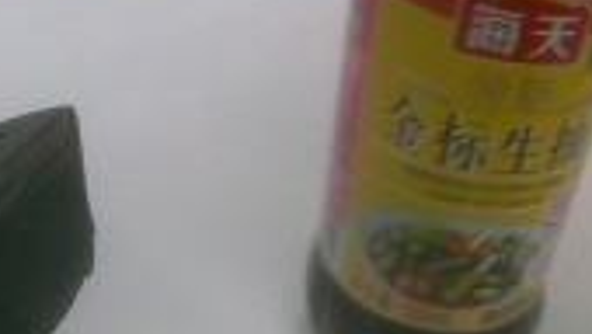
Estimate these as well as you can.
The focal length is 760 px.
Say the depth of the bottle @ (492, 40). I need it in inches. 5.4 inches
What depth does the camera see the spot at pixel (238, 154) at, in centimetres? 29.6 centimetres
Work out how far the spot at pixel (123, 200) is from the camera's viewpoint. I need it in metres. 0.269 metres
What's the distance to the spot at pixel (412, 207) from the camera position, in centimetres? 16.6 centimetres
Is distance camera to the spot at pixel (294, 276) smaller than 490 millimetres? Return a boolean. true
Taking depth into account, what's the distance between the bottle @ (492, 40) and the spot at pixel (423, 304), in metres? 0.071 metres
